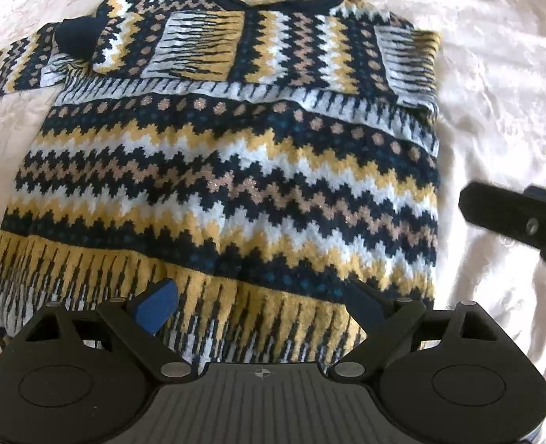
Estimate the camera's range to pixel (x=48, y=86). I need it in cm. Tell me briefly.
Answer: The distance from the camera to pixel (x=48, y=86) is 23.1 cm.
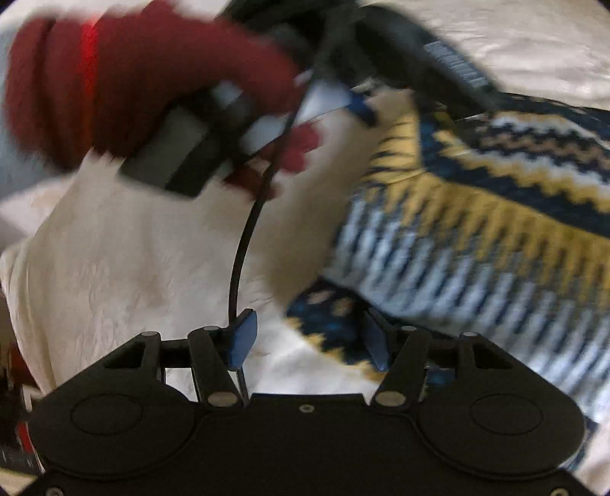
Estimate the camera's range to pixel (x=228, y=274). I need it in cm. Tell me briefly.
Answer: The distance from the camera to pixel (x=228, y=274) is 21.0 cm.
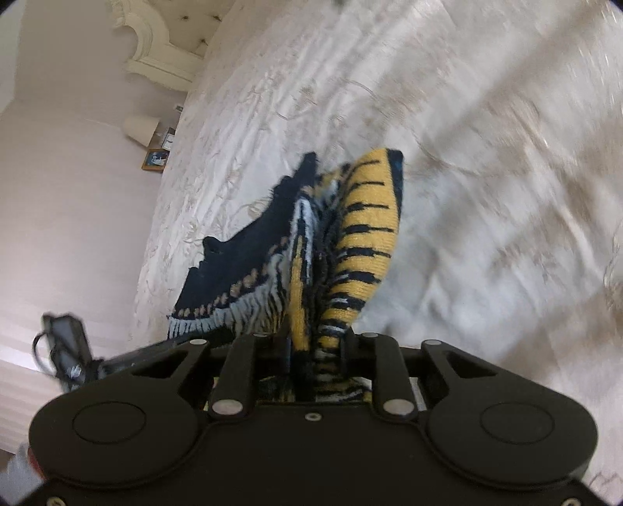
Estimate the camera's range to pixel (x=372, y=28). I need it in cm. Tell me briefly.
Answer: The distance from the camera to pixel (x=372, y=28) is 23.5 cm.
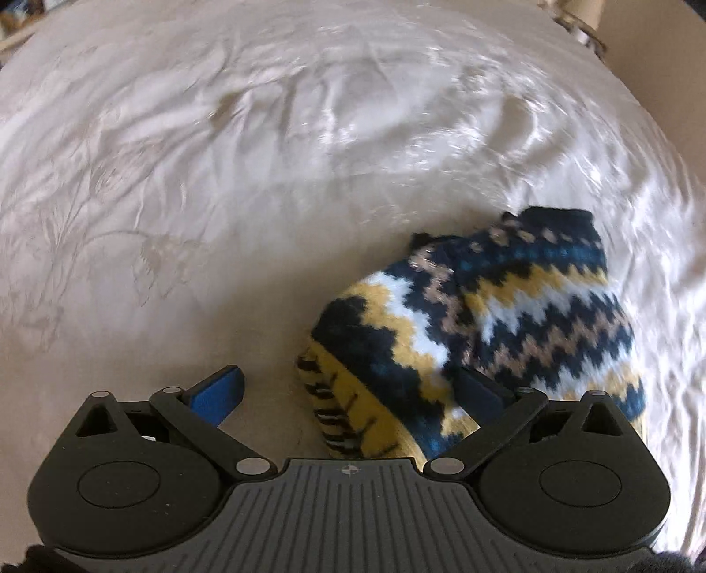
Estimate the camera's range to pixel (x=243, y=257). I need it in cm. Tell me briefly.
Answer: The distance from the camera to pixel (x=243, y=257) is 18.5 cm.
